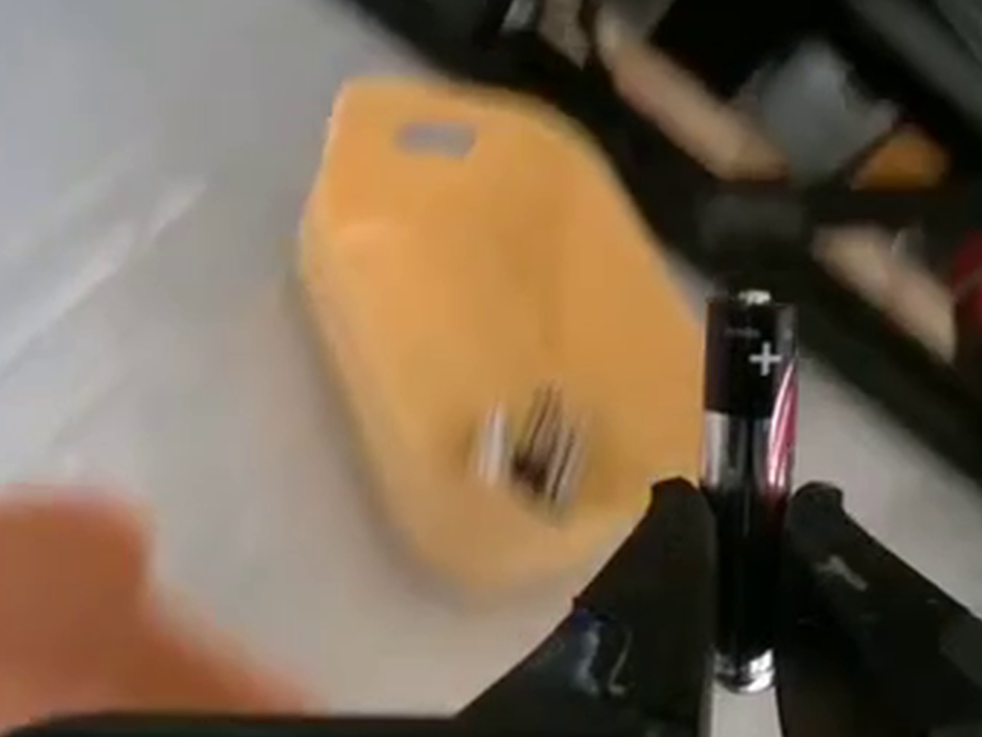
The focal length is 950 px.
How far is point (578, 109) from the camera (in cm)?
44.1
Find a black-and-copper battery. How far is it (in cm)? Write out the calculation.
Location: (750, 388)
Endpoints: (743, 688), (753, 292)
Apparent size = √((753 − 743)² + (688 − 292)²) = 396 px
True size ≈ 4.1 cm
Depth = focal length × true size / apparent size = 950 × 4.1 / 396 = 9.8 cm
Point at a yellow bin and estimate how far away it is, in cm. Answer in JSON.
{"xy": [485, 275], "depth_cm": 34.4}
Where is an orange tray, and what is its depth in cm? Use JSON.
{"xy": [1, 627], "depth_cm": 17.2}
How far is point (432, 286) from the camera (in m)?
0.329
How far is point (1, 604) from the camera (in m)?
0.166
